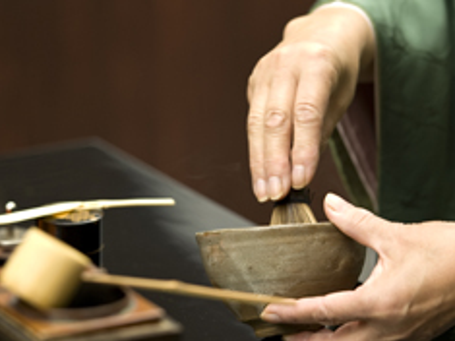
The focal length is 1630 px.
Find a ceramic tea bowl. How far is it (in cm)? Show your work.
Position in the image: (279, 266)
Edge pixels: (204, 268), (363, 262)
Span in the image = √((363 − 204)² + (268 − 262)²) = 159 px
Real span ≈ 11.7 cm
Depth = focal length × real span / span in the image = 1630 × 11.7 / 159 = 119.9 cm
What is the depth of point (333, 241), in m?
1.21
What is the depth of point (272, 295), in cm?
120.6
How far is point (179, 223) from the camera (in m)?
1.59
